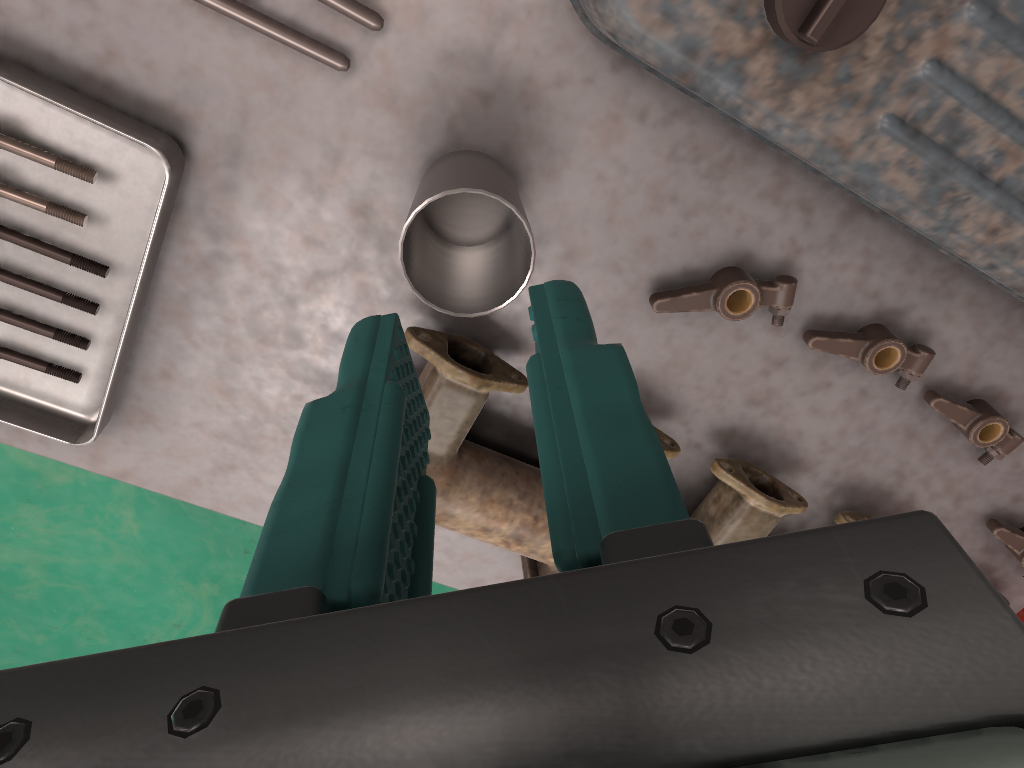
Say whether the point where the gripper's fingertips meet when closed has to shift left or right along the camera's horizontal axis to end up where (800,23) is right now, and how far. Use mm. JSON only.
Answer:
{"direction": "right", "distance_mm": 127}

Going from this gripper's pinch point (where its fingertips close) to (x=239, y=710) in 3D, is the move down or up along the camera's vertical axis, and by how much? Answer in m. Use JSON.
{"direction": "down", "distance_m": 0.035}

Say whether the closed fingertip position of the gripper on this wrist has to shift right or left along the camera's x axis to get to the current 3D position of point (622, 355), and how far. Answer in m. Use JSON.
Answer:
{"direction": "right", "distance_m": 0.026}

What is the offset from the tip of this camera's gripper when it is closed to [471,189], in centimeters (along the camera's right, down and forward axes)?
(-1.1, -8.5, 17.7)

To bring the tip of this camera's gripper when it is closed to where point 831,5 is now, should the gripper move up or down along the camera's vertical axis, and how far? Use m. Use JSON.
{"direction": "up", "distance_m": 0.144}

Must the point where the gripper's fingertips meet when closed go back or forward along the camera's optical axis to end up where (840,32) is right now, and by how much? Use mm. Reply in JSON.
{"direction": "forward", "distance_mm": 142}

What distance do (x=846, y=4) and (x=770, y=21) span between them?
0.029 meters

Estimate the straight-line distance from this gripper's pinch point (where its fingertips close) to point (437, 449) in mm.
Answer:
305

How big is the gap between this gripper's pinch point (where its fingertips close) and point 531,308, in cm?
2.1

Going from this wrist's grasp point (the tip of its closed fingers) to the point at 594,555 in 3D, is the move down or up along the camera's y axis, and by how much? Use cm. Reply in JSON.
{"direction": "down", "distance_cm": 2.6}

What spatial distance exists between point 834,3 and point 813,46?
2.0cm

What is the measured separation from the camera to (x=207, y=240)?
424 millimetres

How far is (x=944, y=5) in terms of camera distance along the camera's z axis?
31.0 cm

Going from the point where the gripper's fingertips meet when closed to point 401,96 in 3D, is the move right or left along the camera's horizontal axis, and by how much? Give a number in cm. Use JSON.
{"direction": "left", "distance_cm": 5.3}

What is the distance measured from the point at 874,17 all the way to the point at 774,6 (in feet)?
0.139

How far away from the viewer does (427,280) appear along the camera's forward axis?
14.79 inches

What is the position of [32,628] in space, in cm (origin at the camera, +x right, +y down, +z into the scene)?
(-117.7, 60.0, 172.9)

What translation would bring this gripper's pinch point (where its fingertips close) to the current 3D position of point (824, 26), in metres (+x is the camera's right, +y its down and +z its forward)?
(0.134, -0.138, 0.131)

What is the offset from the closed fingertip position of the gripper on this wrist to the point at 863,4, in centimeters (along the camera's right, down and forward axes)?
(15.2, -15.0, 13.6)

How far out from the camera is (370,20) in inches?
14.09
